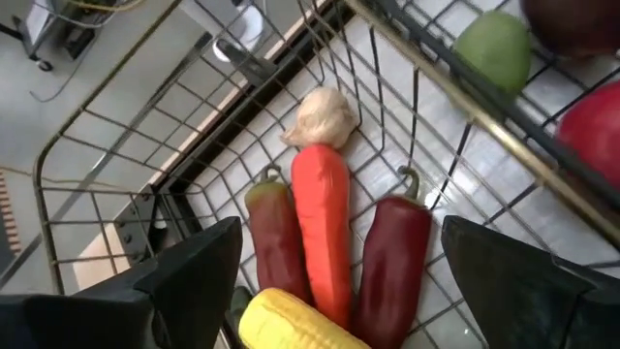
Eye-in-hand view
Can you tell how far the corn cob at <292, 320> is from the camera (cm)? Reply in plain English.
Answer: Looking through the camera, the corn cob at <292, 320> is about 18.2 cm away.
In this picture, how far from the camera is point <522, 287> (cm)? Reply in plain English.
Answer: Point <522, 287> appears at a camera distance of 7.1 cm.
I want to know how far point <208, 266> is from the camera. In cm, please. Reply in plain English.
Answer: The distance between the lens and point <208, 266> is 8.1 cm.
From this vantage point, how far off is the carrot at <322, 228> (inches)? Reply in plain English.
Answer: Relative to the camera, the carrot at <322, 228> sits at a depth of 8.3 in.
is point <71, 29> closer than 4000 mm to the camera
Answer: Yes
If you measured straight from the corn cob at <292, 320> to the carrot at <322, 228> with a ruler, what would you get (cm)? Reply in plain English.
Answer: The corn cob at <292, 320> and the carrot at <322, 228> are 6.0 cm apart.
